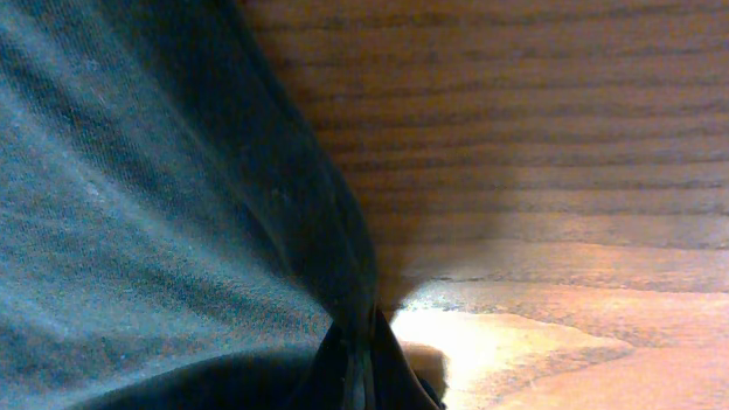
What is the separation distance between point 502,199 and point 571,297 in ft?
0.11

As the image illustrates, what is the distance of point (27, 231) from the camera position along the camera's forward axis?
0.09m

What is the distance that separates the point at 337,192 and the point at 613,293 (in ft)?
0.22

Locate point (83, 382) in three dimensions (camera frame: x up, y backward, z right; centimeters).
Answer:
(-5.5, -11.4, -8.6)

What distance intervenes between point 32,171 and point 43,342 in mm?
58

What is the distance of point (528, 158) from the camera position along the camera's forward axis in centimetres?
7.2

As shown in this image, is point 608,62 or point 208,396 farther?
point 208,396

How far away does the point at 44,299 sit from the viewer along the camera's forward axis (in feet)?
0.32

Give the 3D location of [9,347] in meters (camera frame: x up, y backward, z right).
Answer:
(-0.041, -0.106, -0.101)

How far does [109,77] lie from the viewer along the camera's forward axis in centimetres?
6.9

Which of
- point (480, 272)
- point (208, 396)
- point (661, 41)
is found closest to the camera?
point (661, 41)

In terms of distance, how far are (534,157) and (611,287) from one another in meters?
0.04

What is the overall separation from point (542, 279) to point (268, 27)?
77mm

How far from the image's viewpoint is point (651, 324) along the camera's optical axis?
0.299 feet

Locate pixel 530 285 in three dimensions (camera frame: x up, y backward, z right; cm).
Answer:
(-1.8, -8.7, 3.8)

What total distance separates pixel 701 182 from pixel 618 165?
17 mm

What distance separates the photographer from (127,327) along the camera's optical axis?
0.332 feet

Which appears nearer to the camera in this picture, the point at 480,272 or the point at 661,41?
the point at 661,41

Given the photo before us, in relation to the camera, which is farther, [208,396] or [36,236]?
[208,396]

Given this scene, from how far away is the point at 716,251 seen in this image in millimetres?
80

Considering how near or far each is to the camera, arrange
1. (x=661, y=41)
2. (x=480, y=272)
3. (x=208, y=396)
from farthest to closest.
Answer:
(x=208, y=396), (x=480, y=272), (x=661, y=41)

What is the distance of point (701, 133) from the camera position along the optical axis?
6.8 cm

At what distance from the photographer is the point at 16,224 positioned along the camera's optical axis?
0.09 metres
